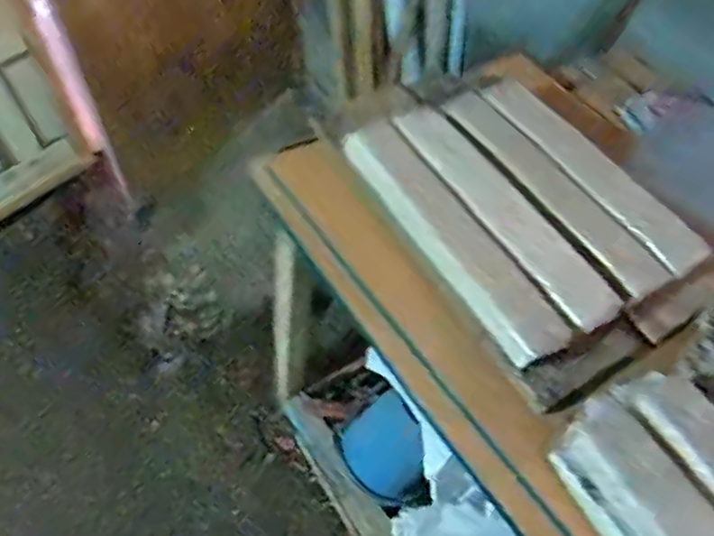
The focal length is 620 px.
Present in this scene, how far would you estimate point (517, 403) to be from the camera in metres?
0.674

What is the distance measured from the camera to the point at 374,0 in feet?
5.050

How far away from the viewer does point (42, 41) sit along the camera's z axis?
160.3 centimetres

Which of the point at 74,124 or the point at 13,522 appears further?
the point at 74,124

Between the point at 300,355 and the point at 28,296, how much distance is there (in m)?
0.899

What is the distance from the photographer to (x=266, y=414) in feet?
4.829

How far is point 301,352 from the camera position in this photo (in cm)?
138.4

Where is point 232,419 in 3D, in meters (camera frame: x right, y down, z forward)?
(-0.295, 0.357, 1.458)

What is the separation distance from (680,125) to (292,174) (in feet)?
2.065

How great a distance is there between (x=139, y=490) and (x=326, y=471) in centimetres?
43.8

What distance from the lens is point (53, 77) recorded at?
165.7cm

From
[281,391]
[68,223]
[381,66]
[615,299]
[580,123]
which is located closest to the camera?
[615,299]

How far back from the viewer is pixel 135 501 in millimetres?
1402

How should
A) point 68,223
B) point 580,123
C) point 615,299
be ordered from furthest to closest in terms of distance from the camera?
point 68,223 → point 580,123 → point 615,299

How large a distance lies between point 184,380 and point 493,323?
43.66 inches

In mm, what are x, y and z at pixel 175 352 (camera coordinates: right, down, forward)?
(-471, 219, 1598)

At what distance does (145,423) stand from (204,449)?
0.186m

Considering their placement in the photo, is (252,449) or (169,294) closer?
(252,449)

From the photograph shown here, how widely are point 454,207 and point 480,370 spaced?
0.660 feet

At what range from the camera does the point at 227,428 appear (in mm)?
1448

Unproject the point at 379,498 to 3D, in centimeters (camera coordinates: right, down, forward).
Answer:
(4.7, 48.6, 130.1)

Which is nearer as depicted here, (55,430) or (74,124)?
(55,430)

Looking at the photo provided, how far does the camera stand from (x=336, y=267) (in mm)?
775
